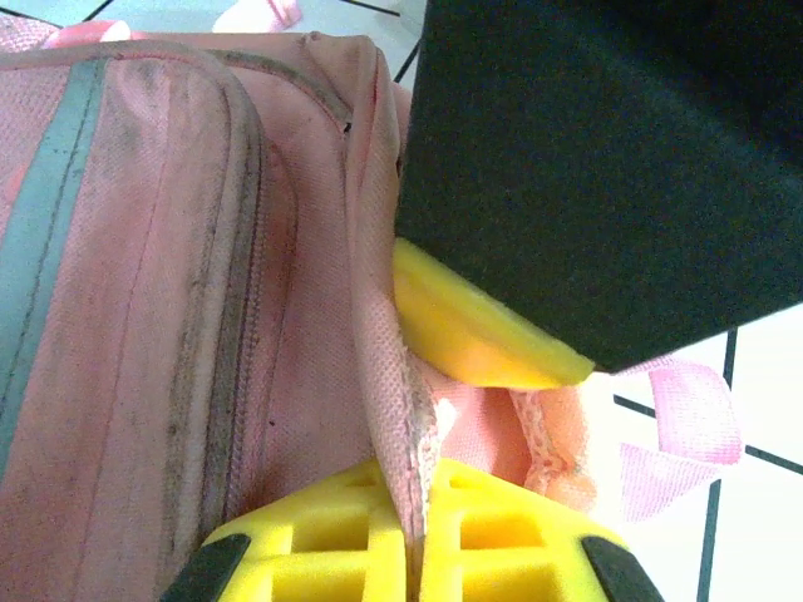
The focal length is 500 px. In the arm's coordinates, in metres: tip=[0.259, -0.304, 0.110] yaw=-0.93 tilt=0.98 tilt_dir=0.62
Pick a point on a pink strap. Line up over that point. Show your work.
Pink strap: pixel (698, 429)
Where the gripper would land: (406, 484)
Error right in the image ~ 0.115 m
Error up in the image ~ 0.035 m
Image right, in the arm's axes = (cos(yaw), sin(yaw)) = (cos(-0.93), sin(-0.93)) = (0.598, -0.802)
Image up, in the arm's axes = (-sin(yaw), cos(yaw)) = (0.802, 0.598)
Move = error right * image right + error up * image up = 0.115 * (0.598, -0.802) + 0.035 * (0.802, 0.598) = (0.097, -0.071) m
Target = tip + move = (0.259, -0.304) + (0.097, -0.071) = (0.356, -0.375) m
Distance to move = sqrt(0.097**2 + (-0.071)**2) = 0.120 m
Already lined up (within 0.02 m)? 0.120 >= 0.02, so no
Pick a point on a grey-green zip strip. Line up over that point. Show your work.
Grey-green zip strip: pixel (38, 228)
Where the gripper would land: (406, 484)
Error right in the image ~ -0.092 m
Error up in the image ~ 0.060 m
Image right, in the arm's axes = (cos(yaw), sin(yaw)) = (cos(-0.93), sin(-0.93)) = (0.598, -0.802)
Image up, in the arm's axes = (-sin(yaw), cos(yaw)) = (0.802, 0.598)
Move = error right * image right + error up * image up = -0.092 * (0.598, -0.802) + 0.060 * (0.802, 0.598) = (-0.007, 0.110) m
Target = tip + move = (0.259, -0.304) + (-0.007, 0.110) = (0.252, -0.194) m
Distance to move = sqrt((-0.007)**2 + 0.110**2) = 0.110 m
Already lined up (within 0.02 m)? 0.110 >= 0.02, so no
